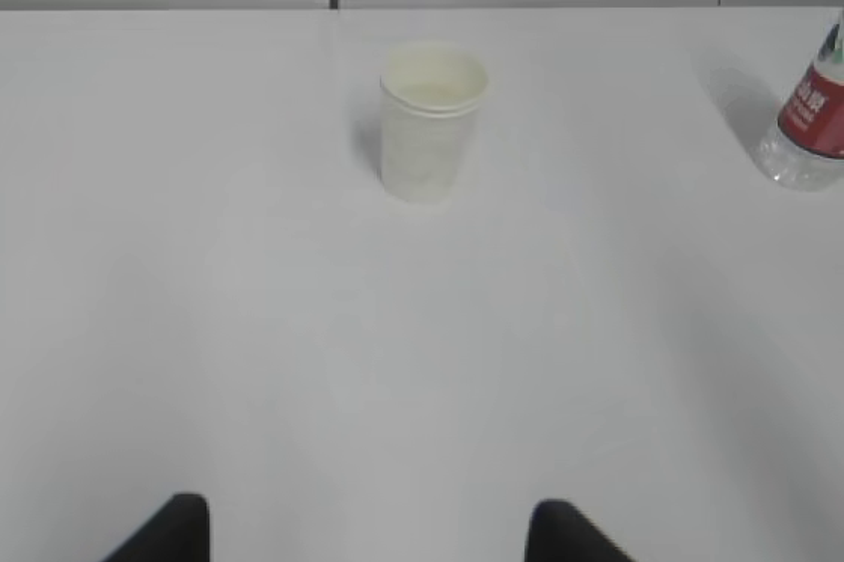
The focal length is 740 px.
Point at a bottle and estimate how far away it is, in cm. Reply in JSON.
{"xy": [802, 146], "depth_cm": 53.5}
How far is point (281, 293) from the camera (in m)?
0.462
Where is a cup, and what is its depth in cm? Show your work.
Position in the image: (433, 83)
Endpoints: (396, 195), (446, 44)
Apparent span = √((446 − 396)² + (195 − 44)²) = 159 px
Physical span ≈ 10.3 cm
Depth = focal length × physical span / apparent span = 740 × 10.3 / 159 = 47.9 cm
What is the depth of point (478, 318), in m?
0.460
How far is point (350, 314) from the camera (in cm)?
45.5
